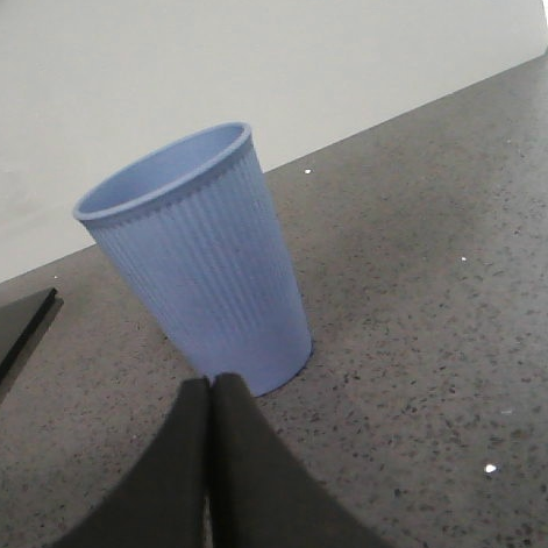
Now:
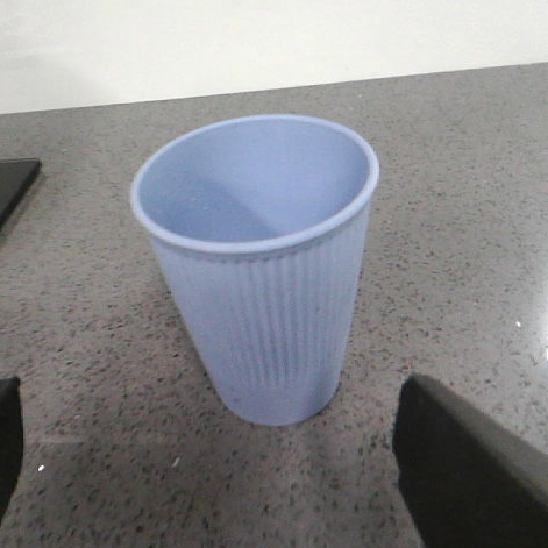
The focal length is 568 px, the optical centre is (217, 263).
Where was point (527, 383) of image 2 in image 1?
[476, 294]
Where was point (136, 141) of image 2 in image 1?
hidden
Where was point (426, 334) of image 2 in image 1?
[384, 292]
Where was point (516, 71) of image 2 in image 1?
[438, 101]
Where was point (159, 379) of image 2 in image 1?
[160, 398]
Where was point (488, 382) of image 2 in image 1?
[441, 305]
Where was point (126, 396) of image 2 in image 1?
[132, 418]
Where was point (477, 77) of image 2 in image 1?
[407, 116]
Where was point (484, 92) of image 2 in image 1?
[414, 123]
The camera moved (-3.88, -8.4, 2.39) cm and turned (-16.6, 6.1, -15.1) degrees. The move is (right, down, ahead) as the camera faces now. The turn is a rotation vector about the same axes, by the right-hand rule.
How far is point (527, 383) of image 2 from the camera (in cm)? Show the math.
Same point in image 1: (476, 294)
Lens distortion: small
With the camera's turn undone = (476, 294) rotated by (16.6, -6.1, 15.1) degrees = (414, 189)
Shift in y = 189 - 383 = -194 px
Pixels from centre = 189 - 263 = -74 px
Depth = (focal length * move down - pixels from centre * move ahead) / shift = (568 * (-8.4) - (-74) * 2.39) / (-194) = (-4771.2 - (-176.86)) / (-194) = -4594.34 / (-194) = 23.7 cm
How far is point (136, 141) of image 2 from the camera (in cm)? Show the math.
Same point in image 1: hidden, so can't triangulate
Estimated depth ≈ 45.5 cm
